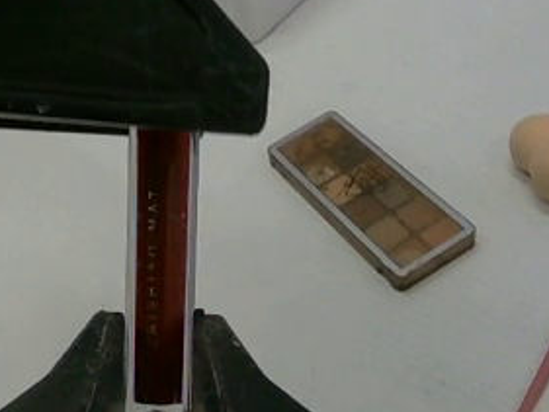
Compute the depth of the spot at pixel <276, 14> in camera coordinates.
~57.3cm
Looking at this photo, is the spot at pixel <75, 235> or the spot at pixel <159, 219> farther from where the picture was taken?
The spot at pixel <75, 235>
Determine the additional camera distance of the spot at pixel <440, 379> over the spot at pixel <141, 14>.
~25.7cm
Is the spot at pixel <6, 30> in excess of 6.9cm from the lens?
Yes
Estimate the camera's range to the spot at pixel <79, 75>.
~11.8cm
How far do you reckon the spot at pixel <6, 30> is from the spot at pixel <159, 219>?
~4.4cm
